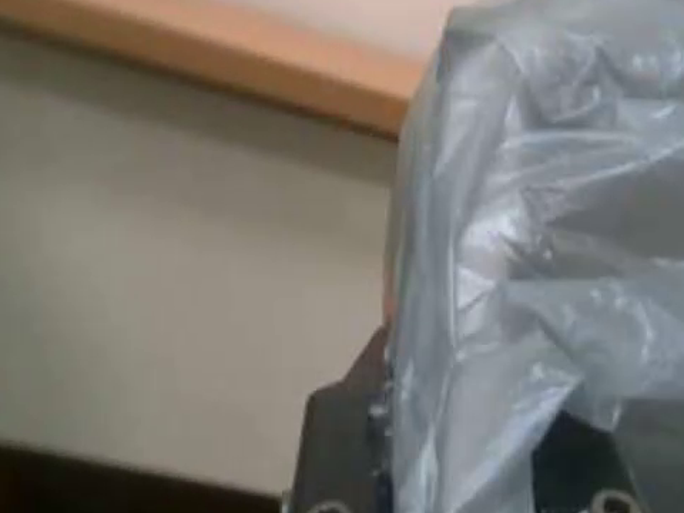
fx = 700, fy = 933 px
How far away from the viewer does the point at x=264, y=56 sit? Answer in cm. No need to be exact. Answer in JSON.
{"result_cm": 33}

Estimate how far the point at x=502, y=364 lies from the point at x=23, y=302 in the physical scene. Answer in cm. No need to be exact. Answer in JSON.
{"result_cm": 30}

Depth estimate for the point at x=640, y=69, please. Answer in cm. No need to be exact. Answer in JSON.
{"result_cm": 13}

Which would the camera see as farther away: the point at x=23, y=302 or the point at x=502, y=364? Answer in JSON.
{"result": "point at x=23, y=302"}

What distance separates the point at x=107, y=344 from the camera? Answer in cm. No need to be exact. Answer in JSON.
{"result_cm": 36}

